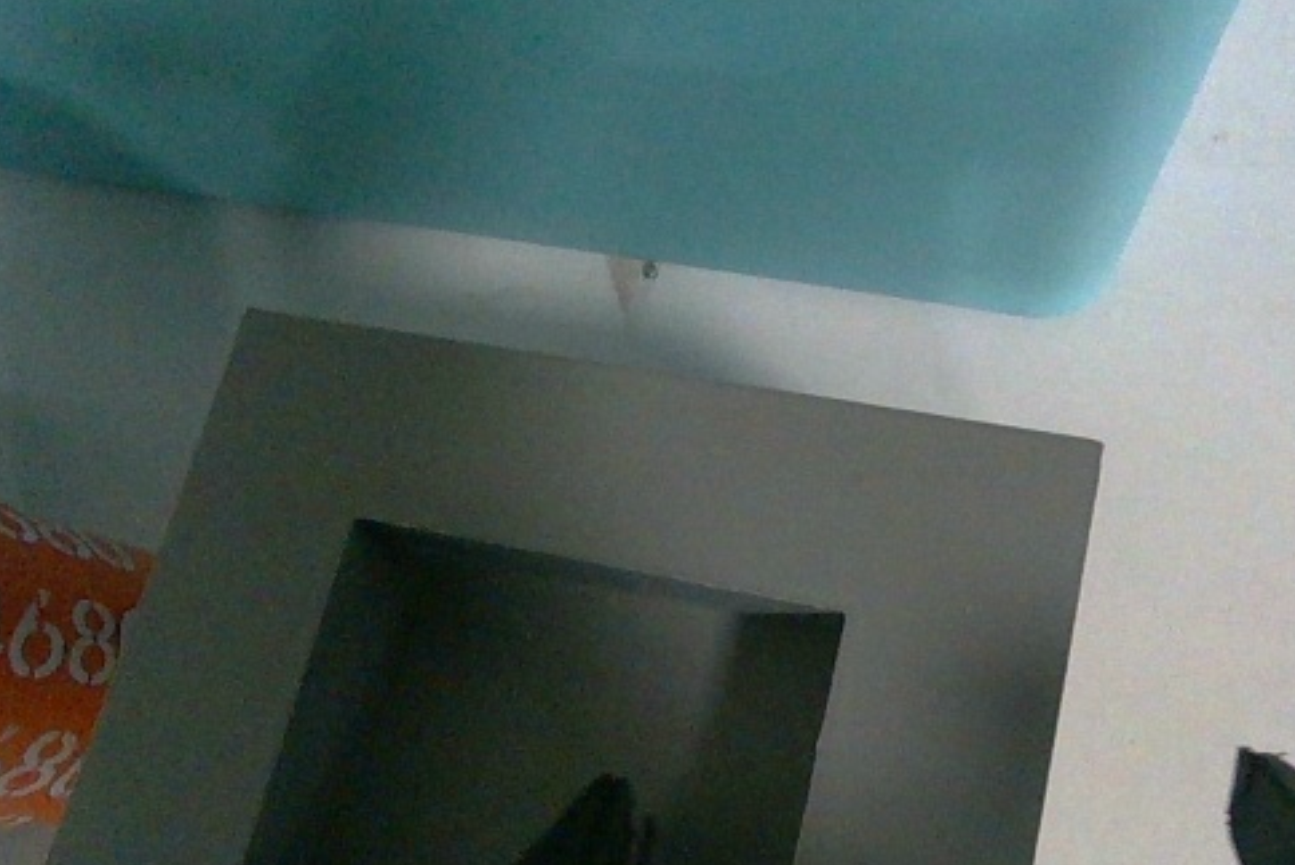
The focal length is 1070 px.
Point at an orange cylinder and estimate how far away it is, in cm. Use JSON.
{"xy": [25, 673], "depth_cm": 13.8}
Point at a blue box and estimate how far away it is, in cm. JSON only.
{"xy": [616, 84], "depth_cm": 13.6}
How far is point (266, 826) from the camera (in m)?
0.103
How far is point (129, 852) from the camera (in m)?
0.102
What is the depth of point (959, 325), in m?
0.191
